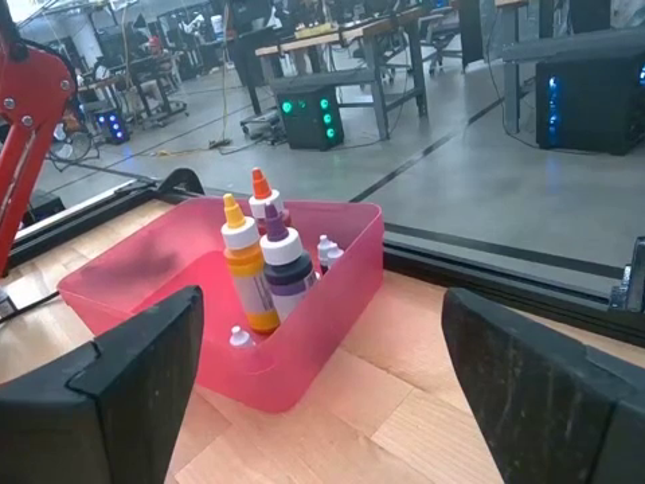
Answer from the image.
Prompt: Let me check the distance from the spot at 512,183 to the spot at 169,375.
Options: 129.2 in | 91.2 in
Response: 91.2 in

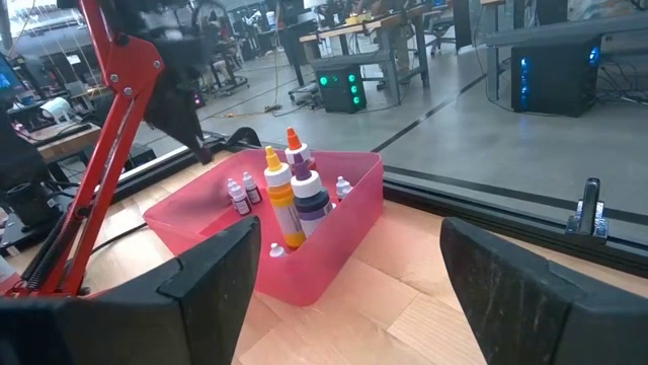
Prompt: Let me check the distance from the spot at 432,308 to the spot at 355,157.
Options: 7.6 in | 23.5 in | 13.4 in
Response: 7.6 in

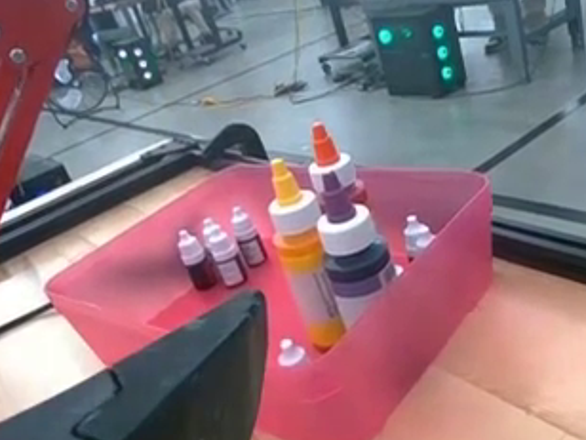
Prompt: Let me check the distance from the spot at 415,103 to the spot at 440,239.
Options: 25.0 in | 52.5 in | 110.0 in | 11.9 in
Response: 110.0 in

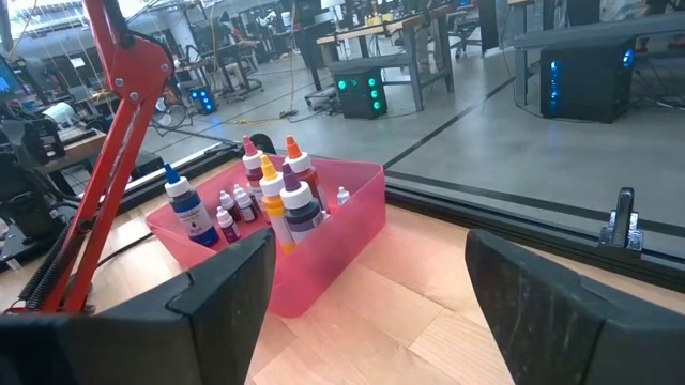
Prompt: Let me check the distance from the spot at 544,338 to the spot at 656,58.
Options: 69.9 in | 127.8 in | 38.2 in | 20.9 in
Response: 127.8 in

